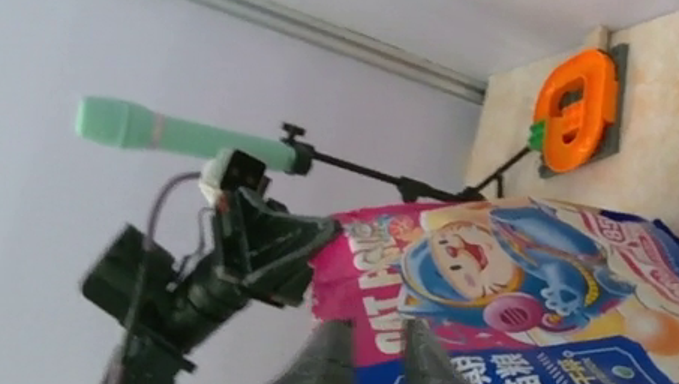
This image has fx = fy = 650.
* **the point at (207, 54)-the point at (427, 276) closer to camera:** the point at (427, 276)
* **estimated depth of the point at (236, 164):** 61.1cm
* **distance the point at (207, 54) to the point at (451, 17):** 34.6cm
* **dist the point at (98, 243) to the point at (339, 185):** 34.6cm
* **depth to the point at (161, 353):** 54.3cm
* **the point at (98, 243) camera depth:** 88.9cm
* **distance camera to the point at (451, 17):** 82.4cm
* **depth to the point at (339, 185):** 98.9cm
